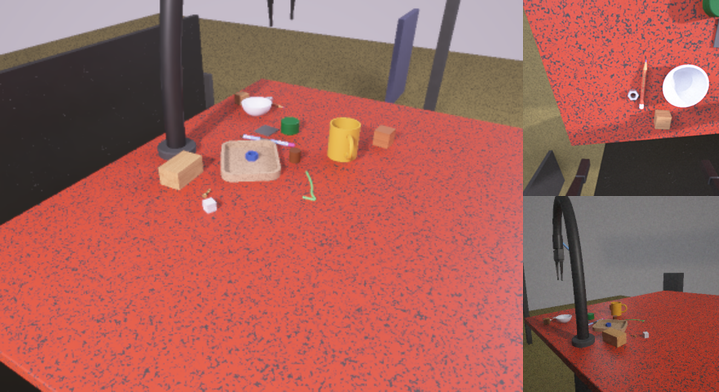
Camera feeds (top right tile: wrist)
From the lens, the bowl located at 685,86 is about 13.3 inches away.
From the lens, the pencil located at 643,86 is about 13.4 inches away.
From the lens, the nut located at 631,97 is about 14.0 inches away.
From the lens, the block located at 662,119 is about 13.6 inches away.
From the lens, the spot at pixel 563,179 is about 69.2 inches away.
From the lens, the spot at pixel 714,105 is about 14.1 inches away.
